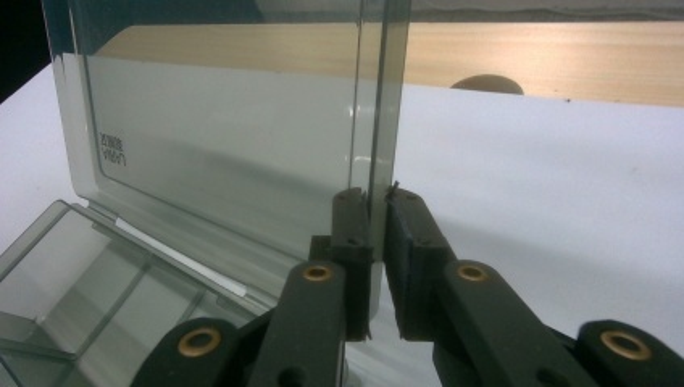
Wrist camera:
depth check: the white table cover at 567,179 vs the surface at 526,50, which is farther surface at 526,50
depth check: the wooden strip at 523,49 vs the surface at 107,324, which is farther wooden strip at 523,49
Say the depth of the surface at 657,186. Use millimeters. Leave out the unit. 144
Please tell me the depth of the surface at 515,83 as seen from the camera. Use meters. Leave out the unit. 0.22
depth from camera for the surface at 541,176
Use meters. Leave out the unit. 0.16
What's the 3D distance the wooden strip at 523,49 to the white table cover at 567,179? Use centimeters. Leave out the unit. 13
